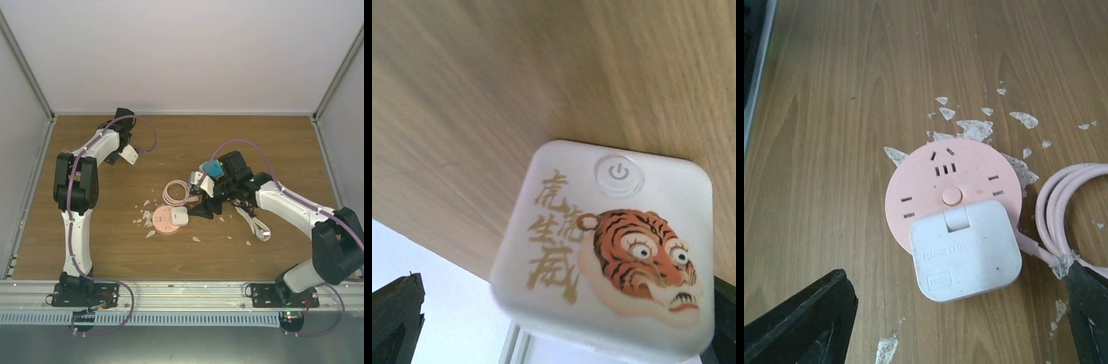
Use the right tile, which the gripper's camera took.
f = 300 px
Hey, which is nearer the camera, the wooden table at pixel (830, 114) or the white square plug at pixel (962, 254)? It looks like the white square plug is nearer.
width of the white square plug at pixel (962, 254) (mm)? I'd put it at 63mm.
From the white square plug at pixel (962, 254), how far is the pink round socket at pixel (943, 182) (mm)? It's about 61mm.
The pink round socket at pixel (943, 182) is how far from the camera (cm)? It's about 22.0cm away.
